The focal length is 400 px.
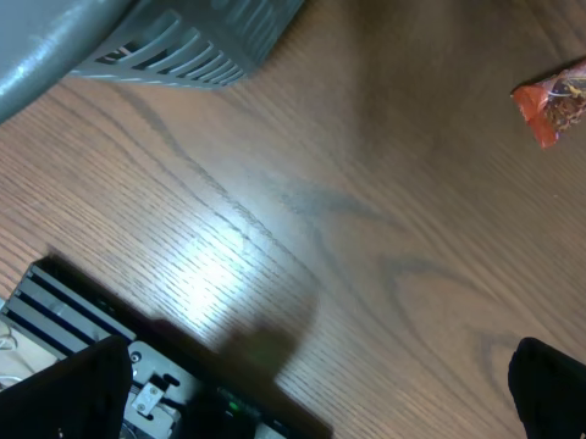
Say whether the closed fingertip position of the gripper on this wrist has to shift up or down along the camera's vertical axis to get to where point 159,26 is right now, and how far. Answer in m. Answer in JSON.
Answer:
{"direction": "up", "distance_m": 0.093}

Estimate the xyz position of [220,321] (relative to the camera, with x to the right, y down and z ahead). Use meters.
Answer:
(-0.064, 0.090, 0.355)

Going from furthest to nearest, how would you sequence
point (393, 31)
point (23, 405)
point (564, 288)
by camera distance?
point (564, 288), point (393, 31), point (23, 405)

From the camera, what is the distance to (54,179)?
13.59 inches

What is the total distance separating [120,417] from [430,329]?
299 mm

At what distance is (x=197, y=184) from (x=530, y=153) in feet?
0.905

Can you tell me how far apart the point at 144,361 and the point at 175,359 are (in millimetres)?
24

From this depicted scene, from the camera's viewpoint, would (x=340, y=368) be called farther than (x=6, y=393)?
Yes

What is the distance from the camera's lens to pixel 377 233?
1.087 feet

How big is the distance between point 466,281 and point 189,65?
278 millimetres

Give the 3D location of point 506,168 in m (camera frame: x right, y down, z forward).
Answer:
(0.175, -0.042, 0.314)

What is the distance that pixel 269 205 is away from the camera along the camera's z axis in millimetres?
334

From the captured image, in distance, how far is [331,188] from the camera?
0.328m

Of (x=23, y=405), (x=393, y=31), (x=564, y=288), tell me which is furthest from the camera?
(x=564, y=288)

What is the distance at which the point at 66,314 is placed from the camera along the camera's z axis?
1.128 feet

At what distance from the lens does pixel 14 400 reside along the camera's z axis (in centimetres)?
6.7

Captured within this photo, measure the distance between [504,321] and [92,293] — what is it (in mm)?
361

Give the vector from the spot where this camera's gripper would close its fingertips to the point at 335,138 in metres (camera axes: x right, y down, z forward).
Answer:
(0.029, -0.100, 0.226)

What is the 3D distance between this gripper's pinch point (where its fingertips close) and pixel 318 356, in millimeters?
274

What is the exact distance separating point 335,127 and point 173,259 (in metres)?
0.177

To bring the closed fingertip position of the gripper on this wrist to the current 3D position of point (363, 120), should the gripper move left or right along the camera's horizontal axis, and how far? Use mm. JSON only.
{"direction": "right", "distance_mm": 51}

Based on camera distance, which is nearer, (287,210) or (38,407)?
(38,407)

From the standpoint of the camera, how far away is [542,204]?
12.45 inches

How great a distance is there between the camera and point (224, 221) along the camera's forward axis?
0.340 metres

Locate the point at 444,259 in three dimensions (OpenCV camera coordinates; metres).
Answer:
(0.130, 0.034, 0.330)

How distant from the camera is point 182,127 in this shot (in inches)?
12.96
